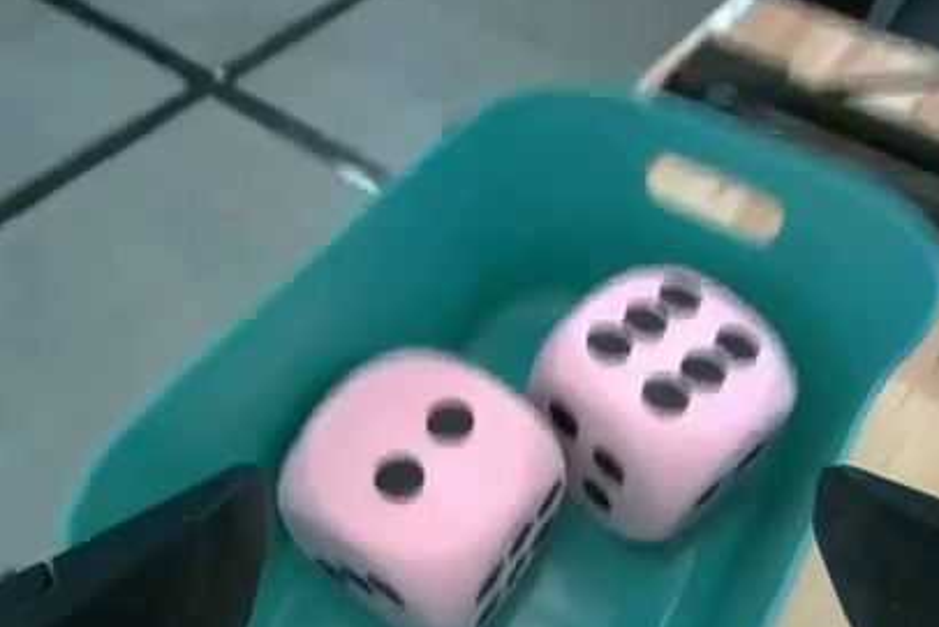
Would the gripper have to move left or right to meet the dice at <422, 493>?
left

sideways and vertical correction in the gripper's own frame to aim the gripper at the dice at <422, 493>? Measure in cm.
left by 3.1 centimetres / down by 6.5 centimetres

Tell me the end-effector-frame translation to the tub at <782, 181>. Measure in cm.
right by 10.8 centimetres / up by 2.5 centimetres / forward by 20.9 centimetres

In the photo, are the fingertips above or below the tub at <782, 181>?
below

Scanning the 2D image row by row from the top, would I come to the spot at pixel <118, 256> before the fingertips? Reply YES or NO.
YES

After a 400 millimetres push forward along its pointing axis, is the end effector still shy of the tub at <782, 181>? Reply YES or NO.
NO

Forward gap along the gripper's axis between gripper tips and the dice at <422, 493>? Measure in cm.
12.0 centimetres

